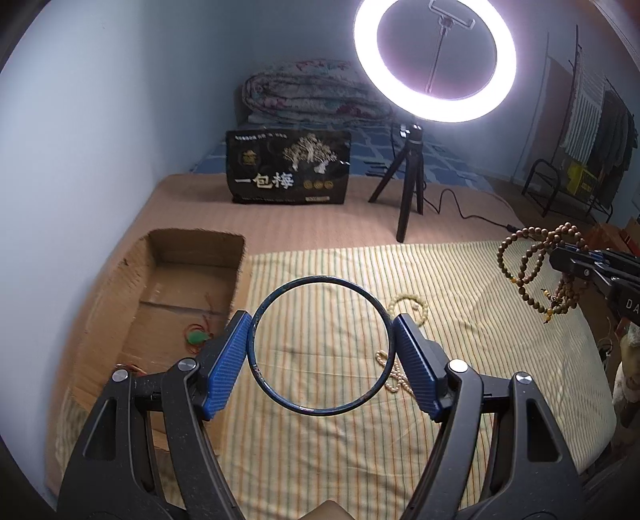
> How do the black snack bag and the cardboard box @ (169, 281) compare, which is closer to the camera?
the cardboard box
